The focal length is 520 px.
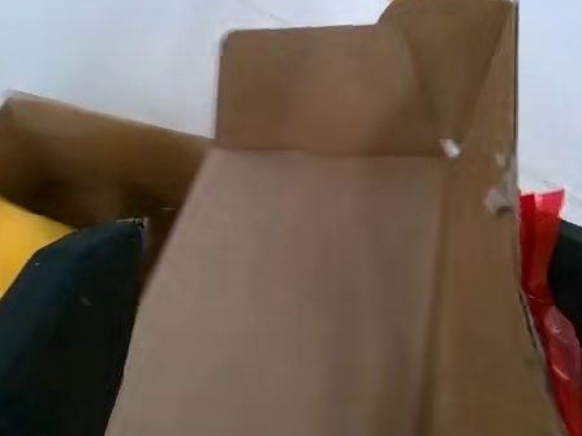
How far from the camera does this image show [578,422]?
0.254ft

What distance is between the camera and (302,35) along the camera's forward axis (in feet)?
0.537

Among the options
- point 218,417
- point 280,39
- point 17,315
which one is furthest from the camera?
point 280,39

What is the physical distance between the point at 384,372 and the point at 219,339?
42 mm

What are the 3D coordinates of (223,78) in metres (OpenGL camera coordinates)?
(-0.023, 0.048, -0.174)

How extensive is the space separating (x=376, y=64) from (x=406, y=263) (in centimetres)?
6.4

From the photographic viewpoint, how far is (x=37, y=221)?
0.202 metres

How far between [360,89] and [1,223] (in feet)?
0.461

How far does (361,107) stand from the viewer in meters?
0.173

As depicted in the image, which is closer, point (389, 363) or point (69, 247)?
point (69, 247)

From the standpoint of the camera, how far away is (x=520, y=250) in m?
0.087

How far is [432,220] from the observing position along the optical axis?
0.518 ft

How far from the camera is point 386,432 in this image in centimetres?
11.9

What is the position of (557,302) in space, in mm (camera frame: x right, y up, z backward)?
(45, -14, -85)

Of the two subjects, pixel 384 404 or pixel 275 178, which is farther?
pixel 275 178

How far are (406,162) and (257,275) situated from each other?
2.63 inches

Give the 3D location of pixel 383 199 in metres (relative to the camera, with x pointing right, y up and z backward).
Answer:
(0.031, 0.006, -0.169)

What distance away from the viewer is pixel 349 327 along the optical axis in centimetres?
13.6

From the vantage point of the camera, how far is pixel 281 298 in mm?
145

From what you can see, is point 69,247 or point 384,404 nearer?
point 69,247

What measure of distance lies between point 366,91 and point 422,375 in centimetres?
9.2

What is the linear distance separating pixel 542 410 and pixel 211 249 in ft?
0.335

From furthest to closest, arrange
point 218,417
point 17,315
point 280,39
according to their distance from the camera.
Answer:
point 280,39
point 218,417
point 17,315
